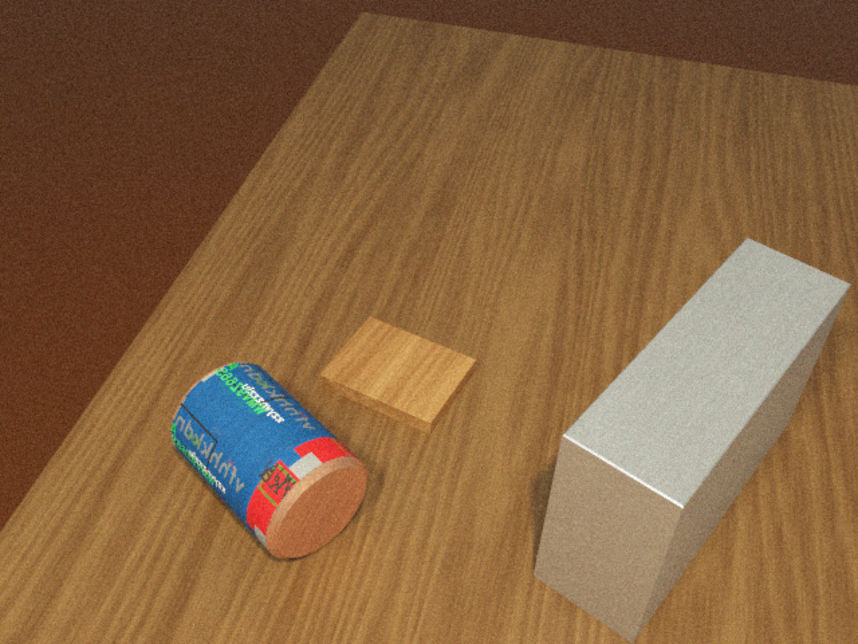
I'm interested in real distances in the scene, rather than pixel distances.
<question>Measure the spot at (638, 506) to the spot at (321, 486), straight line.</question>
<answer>17.8 centimeters.</answer>
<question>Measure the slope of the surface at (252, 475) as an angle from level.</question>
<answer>43 degrees.</answer>
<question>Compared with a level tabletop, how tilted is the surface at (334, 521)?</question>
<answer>90 degrees.</answer>
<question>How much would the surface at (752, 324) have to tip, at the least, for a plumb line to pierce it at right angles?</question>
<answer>0 degrees.</answer>
